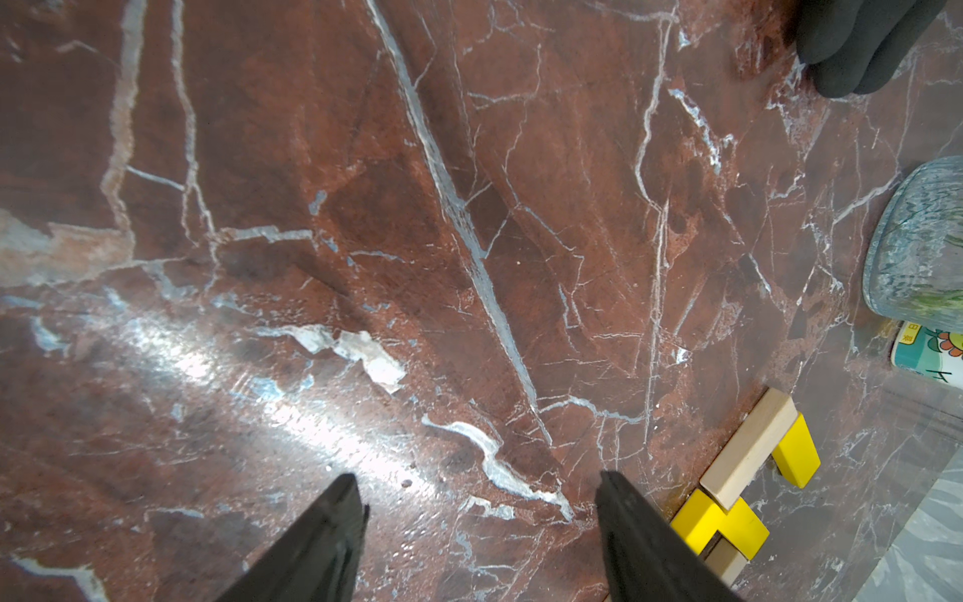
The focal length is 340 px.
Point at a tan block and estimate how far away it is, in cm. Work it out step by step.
Location: (770, 419)
Endpoints: (713, 497), (788, 395)
Size in pixels = √((788 - 713)² + (497 - 395)²) = 127 px
True size ≈ 9.1 cm
Depth = focal length × true size / size in pixels = 340 × 9.1 / 127 = 24.4 cm
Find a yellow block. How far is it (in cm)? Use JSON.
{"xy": [794, 454], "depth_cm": 27.8}
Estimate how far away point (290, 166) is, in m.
0.106
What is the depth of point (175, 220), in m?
0.099
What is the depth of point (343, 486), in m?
0.087
